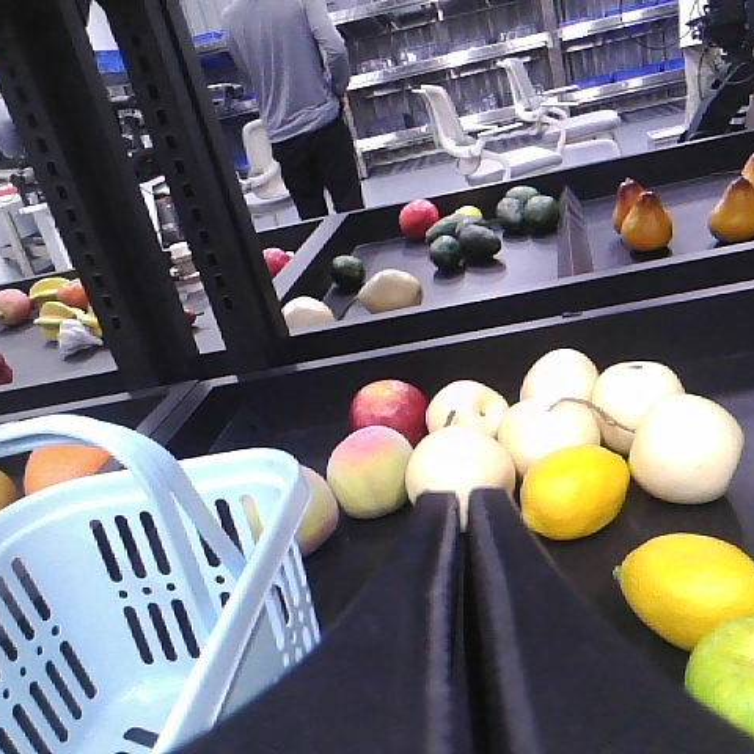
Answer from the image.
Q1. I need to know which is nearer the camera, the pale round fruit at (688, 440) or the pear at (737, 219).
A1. That would be the pale round fruit.

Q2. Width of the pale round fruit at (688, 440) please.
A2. 0.072 m or so.

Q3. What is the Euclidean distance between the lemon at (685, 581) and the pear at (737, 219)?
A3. Just about 0.781 m.

